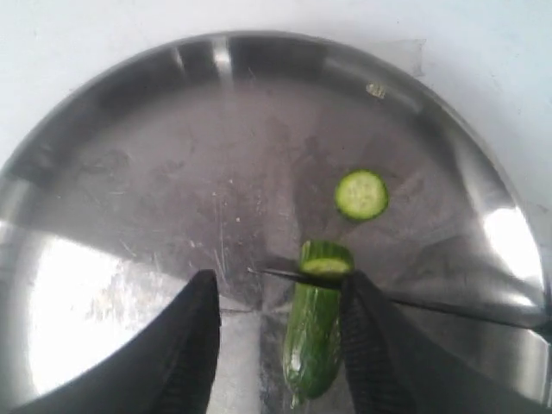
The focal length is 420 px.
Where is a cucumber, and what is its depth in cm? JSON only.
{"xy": [360, 191], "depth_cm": 20.0}
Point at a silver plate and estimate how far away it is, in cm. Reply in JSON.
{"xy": [202, 155], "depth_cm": 20.4}
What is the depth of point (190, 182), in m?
0.202
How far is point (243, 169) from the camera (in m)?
0.205
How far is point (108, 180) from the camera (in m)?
0.199
